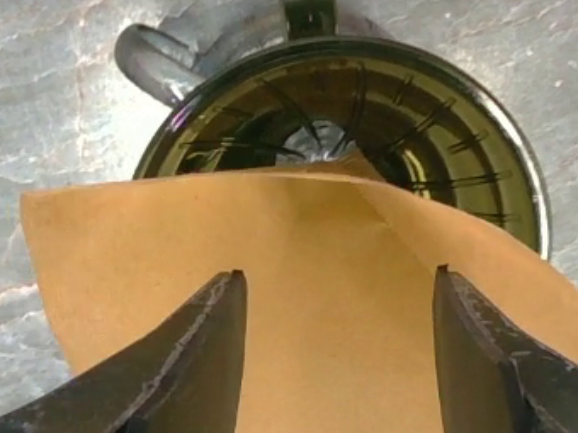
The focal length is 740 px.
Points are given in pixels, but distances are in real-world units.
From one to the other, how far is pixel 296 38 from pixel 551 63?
0.658 feet

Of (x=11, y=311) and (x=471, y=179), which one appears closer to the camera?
(x=471, y=179)

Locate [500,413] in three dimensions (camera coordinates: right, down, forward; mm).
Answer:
(25, 23, 85)

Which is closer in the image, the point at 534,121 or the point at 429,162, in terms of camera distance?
the point at 429,162

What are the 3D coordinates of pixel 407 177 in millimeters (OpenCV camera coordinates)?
(36, -12, 220)

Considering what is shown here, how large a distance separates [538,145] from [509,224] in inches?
6.86

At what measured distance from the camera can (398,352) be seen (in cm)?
17.7

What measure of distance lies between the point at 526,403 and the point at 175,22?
0.281 meters

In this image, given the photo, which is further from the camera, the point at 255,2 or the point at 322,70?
the point at 255,2

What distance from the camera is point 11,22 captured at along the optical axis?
0.328 meters

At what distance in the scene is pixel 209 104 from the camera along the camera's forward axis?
169 millimetres

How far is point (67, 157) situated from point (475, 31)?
0.197m

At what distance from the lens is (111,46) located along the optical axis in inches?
13.06

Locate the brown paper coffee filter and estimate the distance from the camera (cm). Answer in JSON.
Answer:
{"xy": [128, 250], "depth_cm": 15.7}

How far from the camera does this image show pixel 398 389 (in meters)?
0.173

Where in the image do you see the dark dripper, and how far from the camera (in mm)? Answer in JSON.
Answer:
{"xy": [466, 136], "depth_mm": 185}

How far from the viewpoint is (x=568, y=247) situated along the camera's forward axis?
364 mm

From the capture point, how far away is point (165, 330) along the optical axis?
0.365 feet

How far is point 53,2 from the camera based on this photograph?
0.326 meters
